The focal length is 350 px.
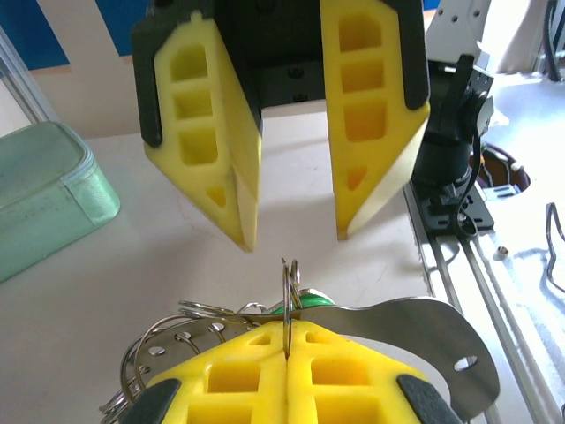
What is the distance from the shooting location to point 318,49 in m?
0.13

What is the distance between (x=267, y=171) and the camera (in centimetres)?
51.4

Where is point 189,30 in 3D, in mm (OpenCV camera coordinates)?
(-27, -51, 98)

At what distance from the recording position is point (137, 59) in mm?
99

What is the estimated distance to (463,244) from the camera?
35.7 centimetres

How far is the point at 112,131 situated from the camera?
801mm

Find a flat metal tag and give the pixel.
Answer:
(424, 323)

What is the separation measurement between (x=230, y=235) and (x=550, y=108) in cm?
62.4

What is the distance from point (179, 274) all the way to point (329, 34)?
0.35 m

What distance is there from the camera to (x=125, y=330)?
34.3 cm

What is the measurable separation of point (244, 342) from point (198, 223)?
386 millimetres

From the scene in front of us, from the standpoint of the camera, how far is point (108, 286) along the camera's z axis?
39.1 cm

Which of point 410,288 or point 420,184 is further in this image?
point 420,184

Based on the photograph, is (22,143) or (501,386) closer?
(501,386)

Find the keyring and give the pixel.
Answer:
(289, 287)

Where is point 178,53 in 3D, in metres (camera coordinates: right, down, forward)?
(-0.030, -0.045, 0.098)

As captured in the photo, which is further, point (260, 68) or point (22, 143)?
point (22, 143)

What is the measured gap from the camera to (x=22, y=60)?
0.71m

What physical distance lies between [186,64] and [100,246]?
414mm
